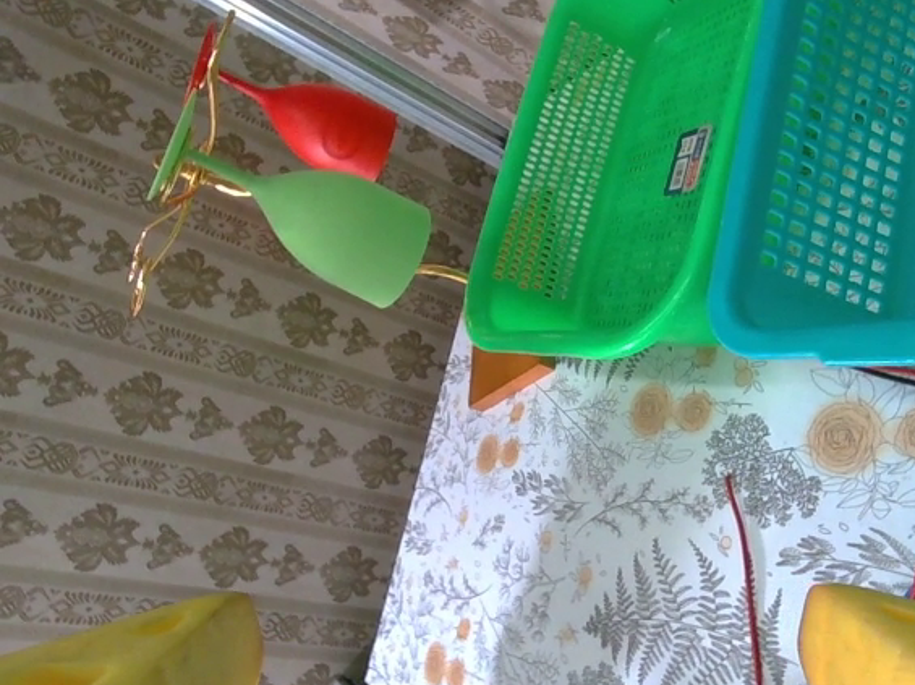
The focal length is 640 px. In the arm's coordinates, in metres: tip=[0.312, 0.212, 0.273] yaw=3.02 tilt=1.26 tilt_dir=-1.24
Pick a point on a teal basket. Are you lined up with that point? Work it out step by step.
Teal basket: at (880, 217)
Going straight down, the gripper lands: right of the picture
Gap right in the picture ~ 0.007 m, ignoring height (the point only appears left of the landing spot because of the viewpoint)
Gap up in the picture ~ 0.224 m
Picture right, in the arm's axes = (cos(yaw), sin(yaw)) = (cos(3.02), sin(3.02)) = (-0.993, 0.121)
Picture up, in the arm's axes = (-sin(yaw), cos(yaw)) = (-0.121, -0.993)
Move = gap right * picture right + gap up * picture up = 0.007 * (-0.993, 0.121) + 0.224 * (-0.121, -0.993) = (-0.034, -0.222) m
New position = tip + move = (0.312, 0.212) + (-0.034, -0.222) = (0.278, -0.010) m
Length of the move = sqrt((-0.034)**2 + (-0.222)**2) = 0.225 m
Lined up (within 0.02 m)? 0.225 >= 0.02, so no
